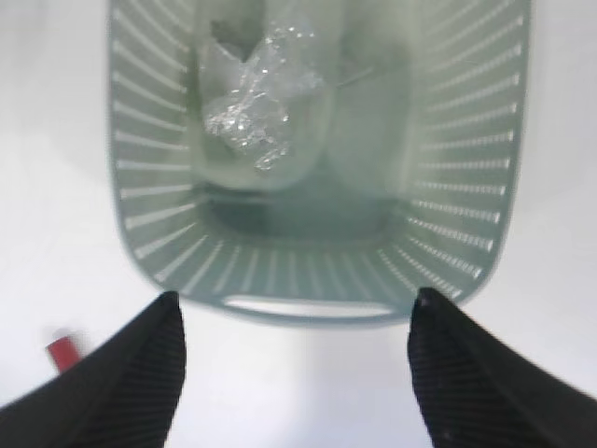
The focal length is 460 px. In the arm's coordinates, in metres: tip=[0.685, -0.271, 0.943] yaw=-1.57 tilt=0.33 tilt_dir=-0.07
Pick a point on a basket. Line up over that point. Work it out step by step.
Basket: at (466, 187)
Going straight down, the gripper lands at: (285, 225)
Offset right in the image ≈ 0.086 m
Offset up in the image ≈ 0.024 m
Image right, in the arm's axes = (cos(yaw), sin(yaw)) = (cos(-1.57), sin(-1.57)) = (0.001, -1.000)
Image up, in the arm's axes = (-sin(yaw), cos(yaw)) = (1.000, 0.001)
Move = offset right × image right + offset up × image up = 0.086 × (0.001, -1.000) + 0.024 × (1.000, 0.001) = (0.024, -0.086) m
Goal = tip + move = (0.685, -0.271) + (0.024, -0.086) = (0.709, -0.357) m
Distance to move = √(0.024² + (-0.086)²) = 0.089 m
Lined up already (within 0.02 m)? 0.089 ≥ 0.02, so no
